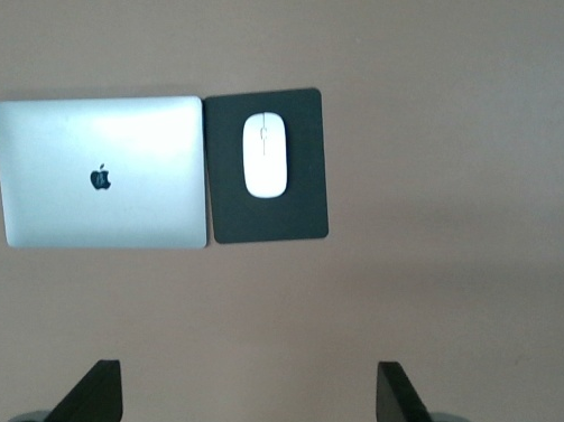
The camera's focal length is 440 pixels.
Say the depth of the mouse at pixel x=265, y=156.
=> 59.7 centimetres
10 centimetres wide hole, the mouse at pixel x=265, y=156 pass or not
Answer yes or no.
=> yes
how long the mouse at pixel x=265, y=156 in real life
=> 11.8 centimetres
